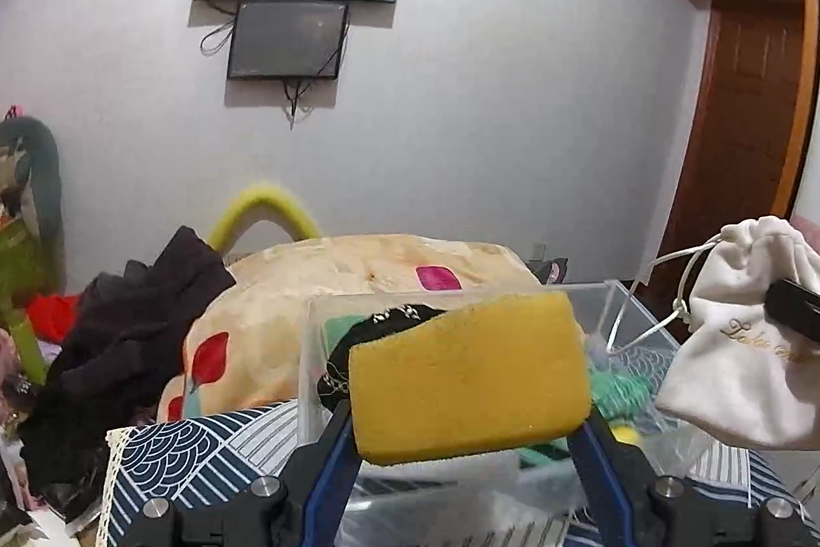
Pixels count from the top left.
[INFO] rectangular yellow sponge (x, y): 468,384
